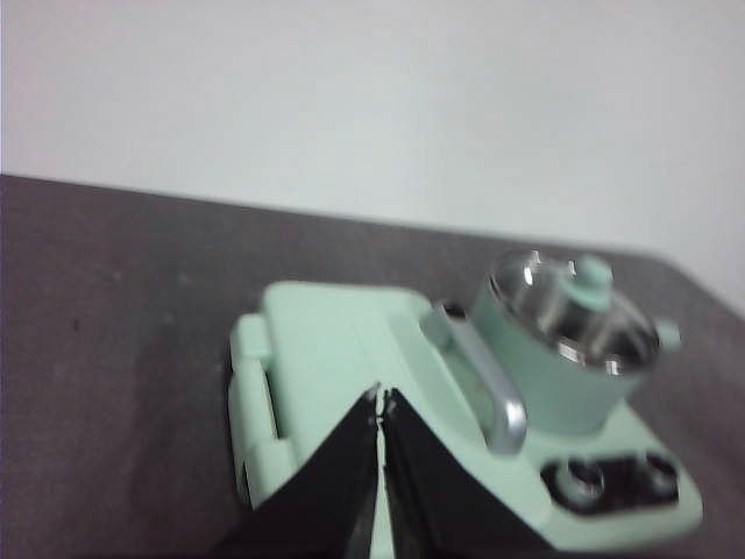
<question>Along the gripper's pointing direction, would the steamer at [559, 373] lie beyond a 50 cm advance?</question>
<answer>no</answer>
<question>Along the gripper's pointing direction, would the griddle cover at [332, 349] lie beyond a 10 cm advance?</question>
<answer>yes</answer>
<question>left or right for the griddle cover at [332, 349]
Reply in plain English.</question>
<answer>The lateral correction needed for the griddle cover at [332, 349] is to the left.</answer>
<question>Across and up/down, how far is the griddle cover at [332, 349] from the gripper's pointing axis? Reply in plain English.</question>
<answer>The alignment correction needed for the griddle cover at [332, 349] in the tool frame is 39 mm left and 123 mm down.</answer>
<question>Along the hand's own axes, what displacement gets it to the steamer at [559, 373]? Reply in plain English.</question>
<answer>The TCP reaches the steamer at [559, 373] after a tool-frame translation of 139 mm right, 143 mm down and 260 mm forward.</answer>
